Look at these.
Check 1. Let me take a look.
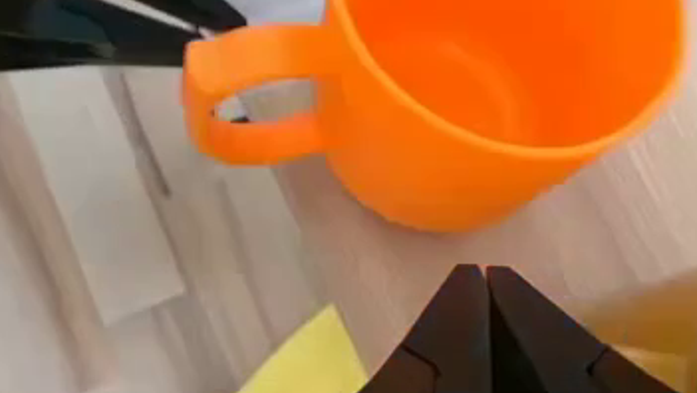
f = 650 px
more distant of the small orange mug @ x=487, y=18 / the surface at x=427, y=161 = small orange mug @ x=487, y=18
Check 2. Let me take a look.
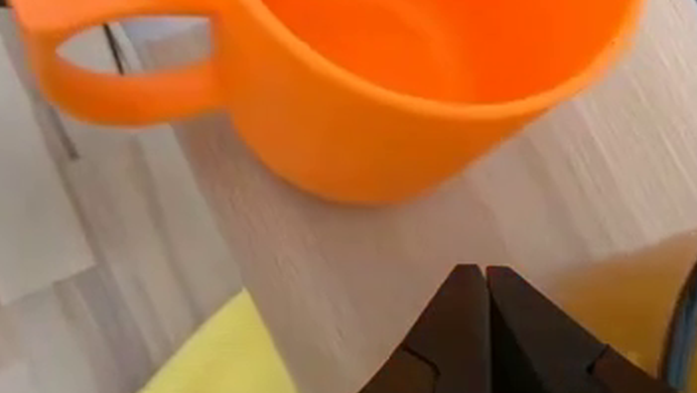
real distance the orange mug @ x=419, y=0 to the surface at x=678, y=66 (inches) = 4
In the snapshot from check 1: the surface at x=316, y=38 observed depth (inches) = 6
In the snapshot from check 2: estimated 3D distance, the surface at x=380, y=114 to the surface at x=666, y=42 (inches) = 7
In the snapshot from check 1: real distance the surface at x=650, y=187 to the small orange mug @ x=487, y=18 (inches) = 4
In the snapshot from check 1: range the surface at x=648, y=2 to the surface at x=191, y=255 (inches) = 11
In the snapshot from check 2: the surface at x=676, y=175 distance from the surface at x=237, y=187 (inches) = 6
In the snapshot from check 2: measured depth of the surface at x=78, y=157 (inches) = 13
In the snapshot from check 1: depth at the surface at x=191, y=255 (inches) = 14
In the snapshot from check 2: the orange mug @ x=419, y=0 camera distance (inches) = 8
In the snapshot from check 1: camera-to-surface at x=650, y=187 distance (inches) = 9
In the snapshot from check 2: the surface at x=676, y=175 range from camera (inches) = 8
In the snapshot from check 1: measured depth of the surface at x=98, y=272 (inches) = 14
